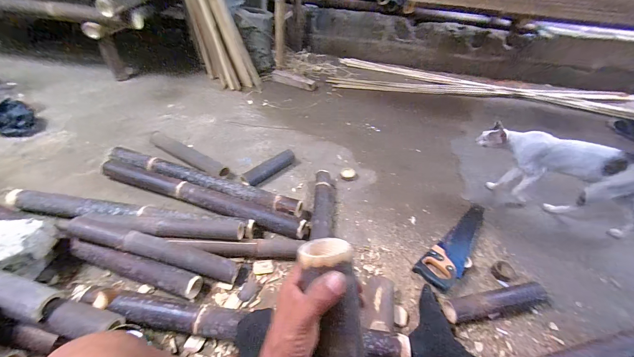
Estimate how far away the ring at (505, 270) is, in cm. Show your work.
Edges: (490, 272), (515, 272)
True size ≈ 8.0 cm
Size in the image = 515 - 490 = 25 px
Focal length ≈ 270 px
Distance = focal length · true size / size in the image = 270 · 8.0 / 25 = 86.4 cm
